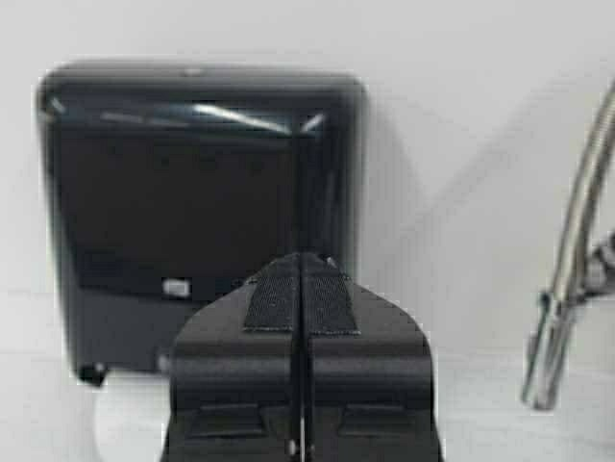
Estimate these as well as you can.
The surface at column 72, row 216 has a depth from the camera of 61 centimetres.
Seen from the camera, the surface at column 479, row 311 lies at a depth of 75 centimetres.
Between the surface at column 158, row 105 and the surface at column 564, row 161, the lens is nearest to the surface at column 158, row 105.
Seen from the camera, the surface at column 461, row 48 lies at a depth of 64 centimetres.
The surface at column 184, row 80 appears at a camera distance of 57 centimetres.
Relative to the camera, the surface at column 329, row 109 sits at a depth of 54 centimetres.
